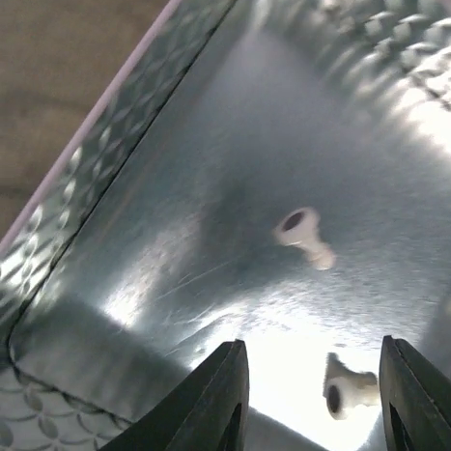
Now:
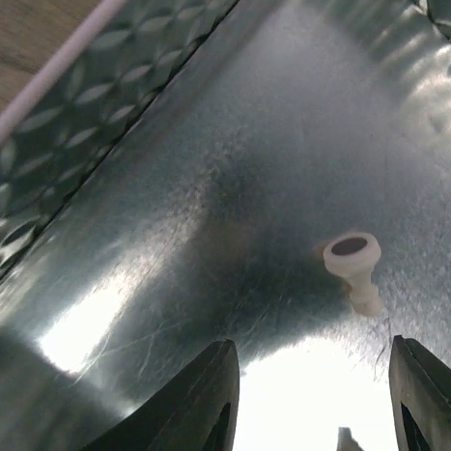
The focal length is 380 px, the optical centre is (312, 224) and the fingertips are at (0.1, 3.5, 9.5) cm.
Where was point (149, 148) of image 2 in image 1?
[157, 151]
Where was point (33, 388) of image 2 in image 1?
[93, 338]
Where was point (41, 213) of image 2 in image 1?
[84, 207]
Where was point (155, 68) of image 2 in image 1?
[156, 94]
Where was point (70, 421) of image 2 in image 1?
[124, 360]
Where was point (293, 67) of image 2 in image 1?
[257, 79]
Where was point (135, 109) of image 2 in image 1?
[145, 124]
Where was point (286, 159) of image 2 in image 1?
[258, 150]
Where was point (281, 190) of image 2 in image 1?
[257, 173]
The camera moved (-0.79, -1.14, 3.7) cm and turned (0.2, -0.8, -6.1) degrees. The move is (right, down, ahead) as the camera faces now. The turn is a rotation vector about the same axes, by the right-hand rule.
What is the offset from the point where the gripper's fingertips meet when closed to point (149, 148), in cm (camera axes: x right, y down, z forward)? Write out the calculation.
In image 1: (157, 151)
Lens distortion: small
Corrected for the turn = (157, 151) rotated by (-0.2, 0.8, 6.1) degrees = (172, 137)
Shift in x = 172 − 149 = 23 px
Pixels from centre = 172 − 312 = -140 px
Depth = (focal length × move right − pixels from centre × move ahead) ÷ shift = (380 × (-0.79) − (-140) × 3.7) ÷ 23 = (-300.2 − (-518)) ÷ 23 = 217.8 ÷ 23 = 9.5 cm
Right of the camera = (x − centre x) × depth ÷ focal length = (149 − 312) × 9.5 ÷ 380 = -4.1 cm
Down from the camera = (y − centre y) × depth ÷ focal length = (148 − 224) × 9.5 ÷ 380 = -1.9 cm
From the fingertips = (right, down, depth) − fingertips = (-4.1, -1.9, 9.5) − (0.1, 3.5, 9.5) = (-4.2, -5.4, 0.0) cm
Between the fingers? no
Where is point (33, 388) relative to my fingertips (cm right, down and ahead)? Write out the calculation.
In image 1: (93, 338)
Lens distortion: small
Corrected for the turn = (93, 338) rotated by (-0.2, 0.8, 6.1) degrees = (89, 315)
Shift in y = 315 − 388 = -73 px
Pixels from centre = 315 − 224 = 91 px
Depth = (focal length × move down − pixels from centre × move ahead) ÷ shift = (380 × (-1.14) − 91 × 3.7) ÷ (-73) = (-433.2 − 336.7) ÷ (-73) = -769.9 ÷ (-73) = 10.5 cm
Right of the camera ≈ -7.9 cm
Down from the camera ≈ 4.6 cm
From the fingertips = (right, down, depth) − fingertips = (-7.9, 4.6, 10.5) − (0.1, 3.5, 9.5) = (-8.0, 1.1, 1.0) cm
Between the fingers? no
